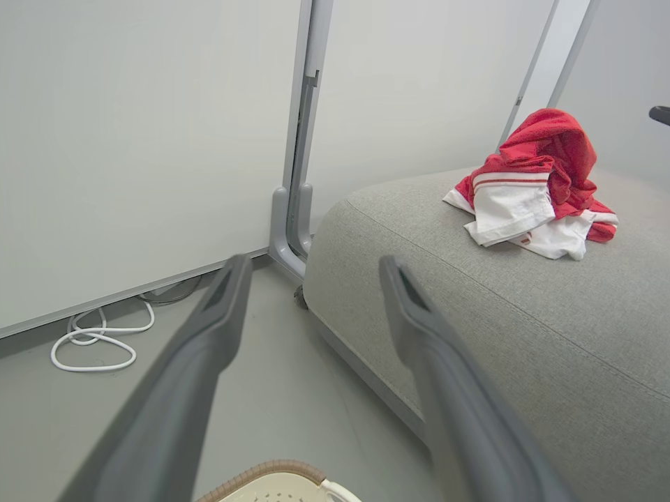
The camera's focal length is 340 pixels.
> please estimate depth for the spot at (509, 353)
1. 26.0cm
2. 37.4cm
2
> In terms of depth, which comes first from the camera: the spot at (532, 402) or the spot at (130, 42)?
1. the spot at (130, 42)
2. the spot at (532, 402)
2
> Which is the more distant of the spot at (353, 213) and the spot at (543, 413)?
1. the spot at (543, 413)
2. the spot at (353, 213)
2
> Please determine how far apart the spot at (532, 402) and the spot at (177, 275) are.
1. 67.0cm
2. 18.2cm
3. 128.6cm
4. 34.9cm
1
